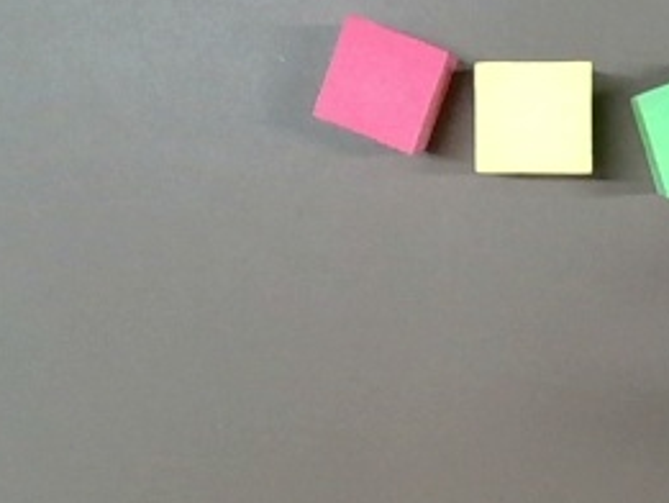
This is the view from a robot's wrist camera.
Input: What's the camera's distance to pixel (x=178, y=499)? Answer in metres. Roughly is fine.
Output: Close to 0.66 metres.
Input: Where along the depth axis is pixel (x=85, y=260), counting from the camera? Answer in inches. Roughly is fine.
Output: Approximately 26 inches.
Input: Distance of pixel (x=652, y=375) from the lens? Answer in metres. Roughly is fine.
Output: Its depth is about 0.59 metres.
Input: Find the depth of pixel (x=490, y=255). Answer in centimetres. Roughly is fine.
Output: The depth is 60 centimetres.
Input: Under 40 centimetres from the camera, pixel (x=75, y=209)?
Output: No.
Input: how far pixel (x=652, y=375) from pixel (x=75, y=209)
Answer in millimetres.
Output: They're about 374 millimetres apart.
